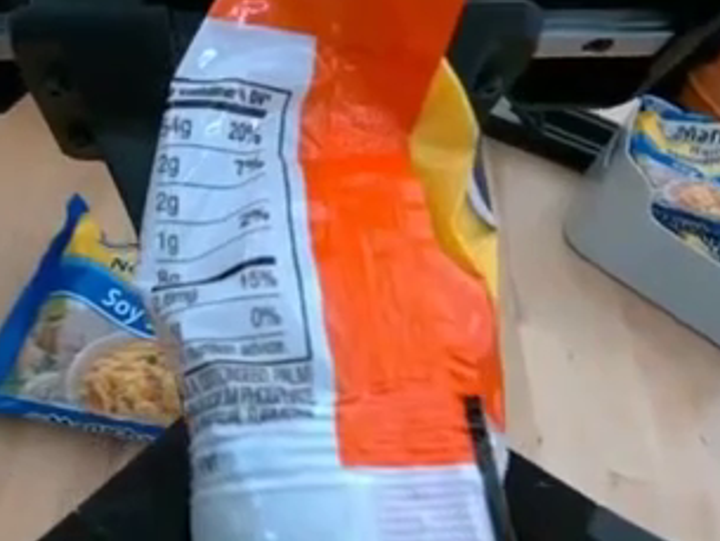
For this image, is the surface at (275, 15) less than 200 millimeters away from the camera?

yes

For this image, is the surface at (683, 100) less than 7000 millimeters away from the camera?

yes

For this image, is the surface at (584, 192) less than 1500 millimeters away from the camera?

yes

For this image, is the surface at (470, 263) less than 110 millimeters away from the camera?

yes

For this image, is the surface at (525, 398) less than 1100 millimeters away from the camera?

yes

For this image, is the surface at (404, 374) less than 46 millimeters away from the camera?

no

